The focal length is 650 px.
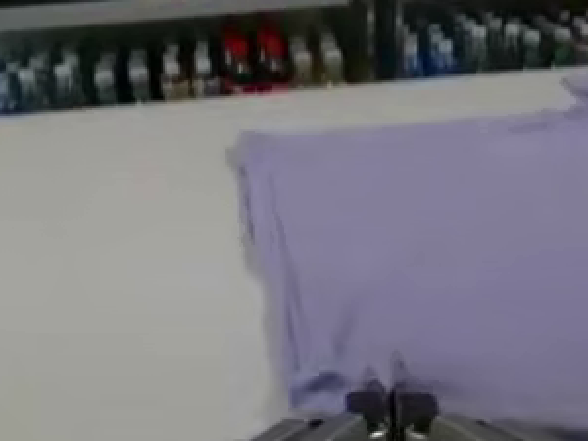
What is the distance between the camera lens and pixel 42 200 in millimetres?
534

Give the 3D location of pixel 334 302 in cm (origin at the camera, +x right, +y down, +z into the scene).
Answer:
(2.5, 5.0, 39.2)

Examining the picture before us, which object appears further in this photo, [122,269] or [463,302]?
[122,269]

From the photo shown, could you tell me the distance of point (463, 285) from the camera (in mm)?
398

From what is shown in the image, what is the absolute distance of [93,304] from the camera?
416mm

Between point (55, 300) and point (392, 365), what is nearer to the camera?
point (392, 365)

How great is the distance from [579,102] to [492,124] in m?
0.114

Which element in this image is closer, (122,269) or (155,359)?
(155,359)

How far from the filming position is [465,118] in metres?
0.613

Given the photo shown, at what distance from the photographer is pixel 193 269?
44.1 centimetres

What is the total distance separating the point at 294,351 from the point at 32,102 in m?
1.264

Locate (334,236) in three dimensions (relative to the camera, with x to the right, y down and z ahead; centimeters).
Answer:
(2.9, 1.1, 45.7)

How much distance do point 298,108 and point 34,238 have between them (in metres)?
0.288

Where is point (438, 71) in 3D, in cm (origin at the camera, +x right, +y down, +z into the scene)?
(34.3, -35.0, 151.5)

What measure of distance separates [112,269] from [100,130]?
0.240m

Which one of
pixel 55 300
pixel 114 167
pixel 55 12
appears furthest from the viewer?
pixel 55 12

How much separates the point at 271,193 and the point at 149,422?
0.227 meters

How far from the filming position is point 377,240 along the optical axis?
449mm

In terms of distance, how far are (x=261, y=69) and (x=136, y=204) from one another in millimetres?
1018

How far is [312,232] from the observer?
0.462m

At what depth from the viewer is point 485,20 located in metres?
1.587

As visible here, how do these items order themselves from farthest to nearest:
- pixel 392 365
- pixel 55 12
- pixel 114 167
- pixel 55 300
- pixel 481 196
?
pixel 55 12 > pixel 114 167 > pixel 481 196 > pixel 55 300 > pixel 392 365

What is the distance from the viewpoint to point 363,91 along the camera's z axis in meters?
0.687
